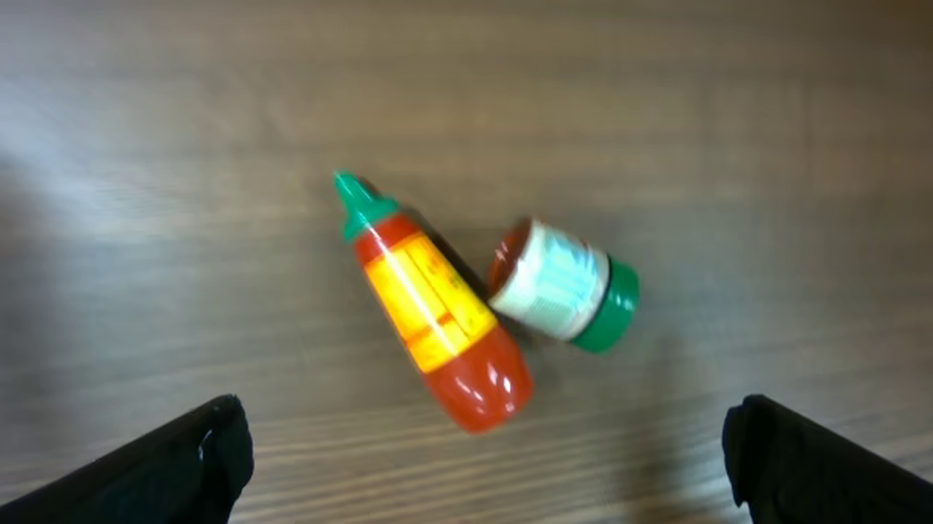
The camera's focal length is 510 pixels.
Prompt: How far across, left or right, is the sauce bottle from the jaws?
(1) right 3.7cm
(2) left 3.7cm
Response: (2) left 3.7cm

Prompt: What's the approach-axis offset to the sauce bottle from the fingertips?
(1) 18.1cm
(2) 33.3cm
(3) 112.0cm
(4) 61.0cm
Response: (1) 18.1cm

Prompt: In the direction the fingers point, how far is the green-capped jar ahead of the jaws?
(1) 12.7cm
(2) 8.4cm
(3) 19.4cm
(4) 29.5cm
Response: (3) 19.4cm

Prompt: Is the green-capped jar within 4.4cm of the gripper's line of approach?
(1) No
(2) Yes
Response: (1) No

